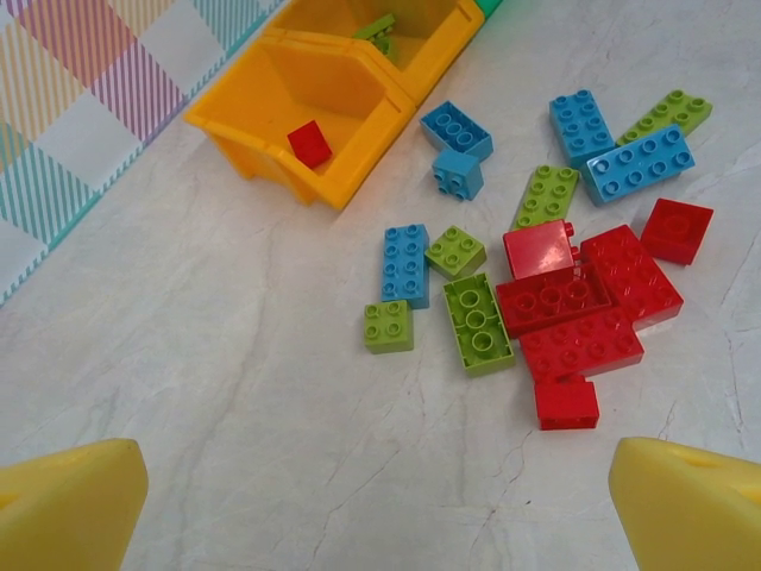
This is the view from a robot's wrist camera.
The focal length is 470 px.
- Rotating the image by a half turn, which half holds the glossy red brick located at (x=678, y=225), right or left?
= left
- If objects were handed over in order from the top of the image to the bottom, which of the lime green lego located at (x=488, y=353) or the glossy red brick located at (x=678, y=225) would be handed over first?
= the glossy red brick
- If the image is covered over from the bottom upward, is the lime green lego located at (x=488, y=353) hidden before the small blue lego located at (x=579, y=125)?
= yes
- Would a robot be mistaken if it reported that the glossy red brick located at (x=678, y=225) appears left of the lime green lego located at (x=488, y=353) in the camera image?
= yes
